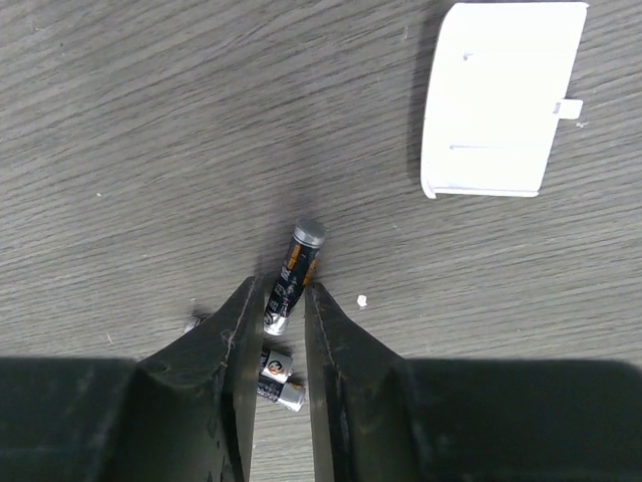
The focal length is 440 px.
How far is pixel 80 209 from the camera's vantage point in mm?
144

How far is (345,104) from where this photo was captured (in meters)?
0.123

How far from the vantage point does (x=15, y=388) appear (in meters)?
0.031

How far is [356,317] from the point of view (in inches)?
6.13

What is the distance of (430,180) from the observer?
0.127 meters

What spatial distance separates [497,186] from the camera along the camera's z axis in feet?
0.423

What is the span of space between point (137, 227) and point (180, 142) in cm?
3.6

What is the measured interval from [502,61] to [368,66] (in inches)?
1.32

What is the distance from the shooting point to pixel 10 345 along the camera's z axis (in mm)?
176

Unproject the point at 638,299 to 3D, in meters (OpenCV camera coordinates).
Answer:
(0.101, 0.019, 0.145)

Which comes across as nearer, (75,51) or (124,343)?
(75,51)

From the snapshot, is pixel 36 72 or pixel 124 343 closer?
pixel 36 72

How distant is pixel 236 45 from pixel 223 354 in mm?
84

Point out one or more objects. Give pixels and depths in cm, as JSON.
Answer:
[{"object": "white battery cover", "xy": [498, 100], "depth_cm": 11.8}, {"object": "batteries", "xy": [295, 269], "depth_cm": 14.2}]

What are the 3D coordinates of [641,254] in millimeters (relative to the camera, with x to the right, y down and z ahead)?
(97, 4, 138)

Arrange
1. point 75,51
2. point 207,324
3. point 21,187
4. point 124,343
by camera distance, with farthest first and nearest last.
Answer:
point 124,343 → point 21,187 → point 75,51 → point 207,324

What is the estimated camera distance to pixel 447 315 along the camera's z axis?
153mm
